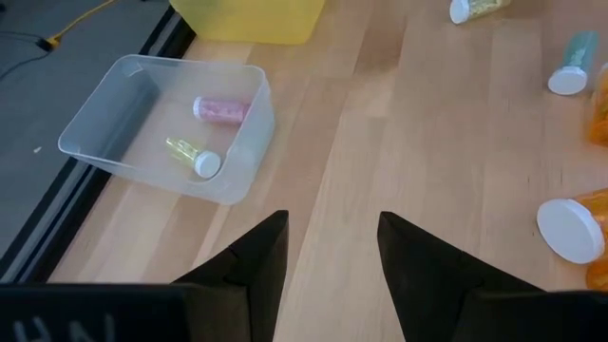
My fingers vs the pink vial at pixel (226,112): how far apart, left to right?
left by 0.099 m
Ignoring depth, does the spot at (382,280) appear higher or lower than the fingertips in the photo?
lower
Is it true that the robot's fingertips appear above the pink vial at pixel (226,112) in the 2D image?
no
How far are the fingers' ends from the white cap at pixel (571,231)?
0.202 m
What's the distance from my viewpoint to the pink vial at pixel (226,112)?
0.337 m
